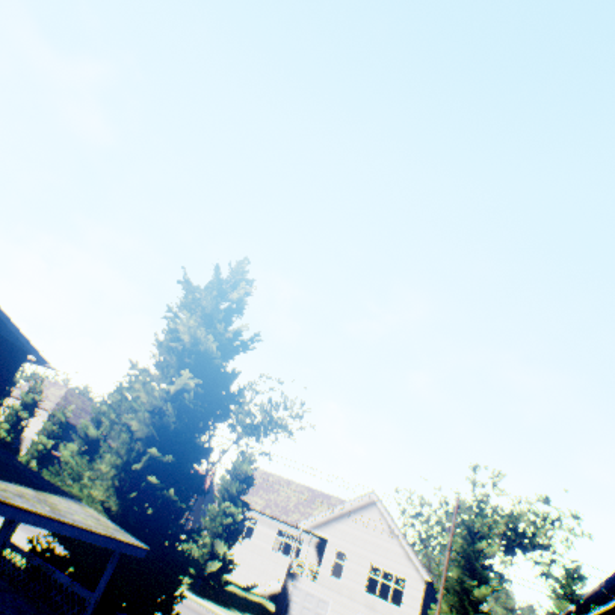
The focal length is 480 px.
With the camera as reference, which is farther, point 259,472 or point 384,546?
point 259,472

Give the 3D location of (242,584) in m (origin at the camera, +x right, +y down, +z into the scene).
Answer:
(-6.34, 24.96, 46.63)

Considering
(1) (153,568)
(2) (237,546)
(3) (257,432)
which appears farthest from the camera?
(3) (257,432)

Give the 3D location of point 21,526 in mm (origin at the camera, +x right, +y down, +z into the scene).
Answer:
(-18057, 13617, 30235)

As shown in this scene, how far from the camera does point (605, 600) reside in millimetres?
8570

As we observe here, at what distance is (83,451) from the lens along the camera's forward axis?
4634 cm

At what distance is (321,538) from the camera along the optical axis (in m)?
45.5

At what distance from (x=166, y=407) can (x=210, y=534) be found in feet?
75.6

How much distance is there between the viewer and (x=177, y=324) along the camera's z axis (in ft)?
66.4

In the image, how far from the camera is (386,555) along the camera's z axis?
40.3 meters

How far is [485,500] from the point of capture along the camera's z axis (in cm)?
5181

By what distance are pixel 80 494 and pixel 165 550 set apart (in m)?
4.06

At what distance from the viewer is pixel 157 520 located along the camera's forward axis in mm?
19725

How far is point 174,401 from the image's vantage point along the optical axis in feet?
65.5

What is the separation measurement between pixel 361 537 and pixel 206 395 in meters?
26.8

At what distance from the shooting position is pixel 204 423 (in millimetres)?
20892

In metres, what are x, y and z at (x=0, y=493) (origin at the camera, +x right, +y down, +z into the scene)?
(-7.95, 4.75, 12.27)

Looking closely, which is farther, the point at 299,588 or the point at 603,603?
the point at 299,588

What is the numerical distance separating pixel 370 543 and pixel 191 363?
91.2 feet

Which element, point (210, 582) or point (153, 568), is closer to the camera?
point (153, 568)

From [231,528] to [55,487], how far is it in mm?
25294

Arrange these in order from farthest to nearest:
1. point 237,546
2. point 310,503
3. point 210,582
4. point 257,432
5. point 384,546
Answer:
point 257,432, point 310,503, point 237,546, point 384,546, point 210,582

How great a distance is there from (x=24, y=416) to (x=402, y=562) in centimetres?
3982
